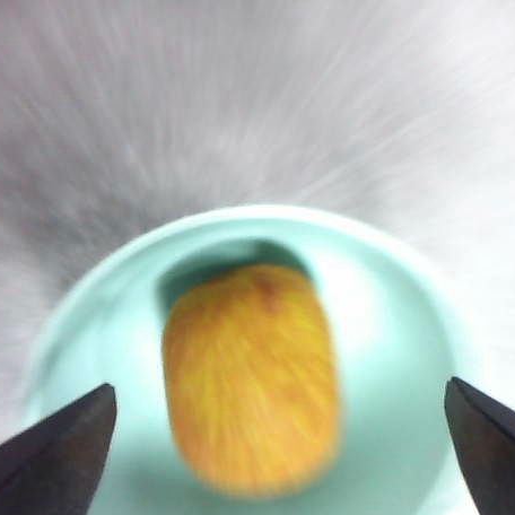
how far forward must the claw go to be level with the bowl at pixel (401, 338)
~69 millimetres.

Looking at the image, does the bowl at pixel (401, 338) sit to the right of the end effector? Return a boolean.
True

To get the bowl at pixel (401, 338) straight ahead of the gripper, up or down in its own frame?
Down.

